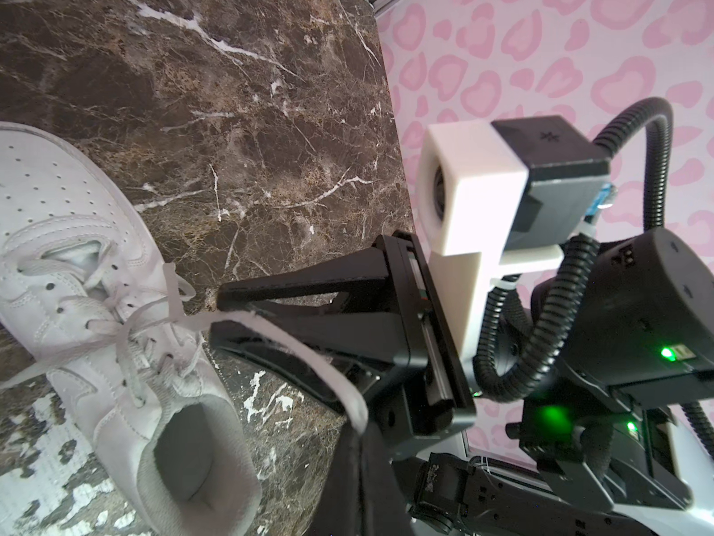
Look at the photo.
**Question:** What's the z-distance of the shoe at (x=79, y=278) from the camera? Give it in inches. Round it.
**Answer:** About 7 inches.

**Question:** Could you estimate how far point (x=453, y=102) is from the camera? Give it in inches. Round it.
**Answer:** About 23 inches.

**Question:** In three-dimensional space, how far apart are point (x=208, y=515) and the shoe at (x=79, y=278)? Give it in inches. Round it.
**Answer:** About 6 inches.

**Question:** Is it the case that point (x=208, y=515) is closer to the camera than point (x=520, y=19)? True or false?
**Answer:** True.

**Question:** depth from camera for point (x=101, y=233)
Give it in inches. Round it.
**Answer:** About 7 inches.

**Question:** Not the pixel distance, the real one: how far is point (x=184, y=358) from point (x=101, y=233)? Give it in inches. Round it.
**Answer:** About 4 inches.

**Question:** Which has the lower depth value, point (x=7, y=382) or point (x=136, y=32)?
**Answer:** Point (x=7, y=382).

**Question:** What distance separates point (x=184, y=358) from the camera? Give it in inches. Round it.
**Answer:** About 8 inches.

